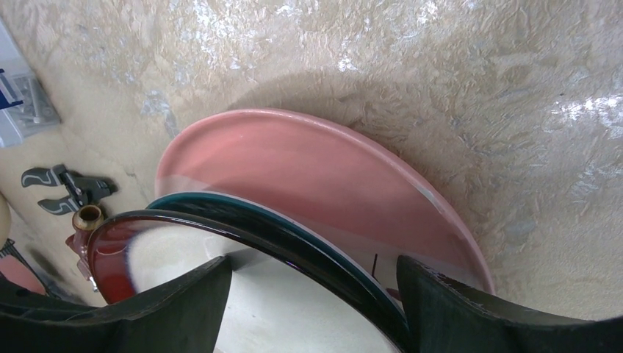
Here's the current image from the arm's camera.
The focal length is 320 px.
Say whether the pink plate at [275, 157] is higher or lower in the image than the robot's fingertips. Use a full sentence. In the image, the pink plate at [275, 157] appears higher than the robot's fingertips.
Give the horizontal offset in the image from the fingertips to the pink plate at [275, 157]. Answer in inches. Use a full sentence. The lateral offset of the pink plate at [275, 157] from the gripper fingertips is 0.7 in to the left.
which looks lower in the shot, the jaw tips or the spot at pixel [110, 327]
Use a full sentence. In the shot, the spot at pixel [110, 327] appears lower than the jaw tips.
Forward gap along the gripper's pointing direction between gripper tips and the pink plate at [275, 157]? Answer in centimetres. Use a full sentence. The gripper's remaining advance to be level with the pink plate at [275, 157] is 4.0 cm.
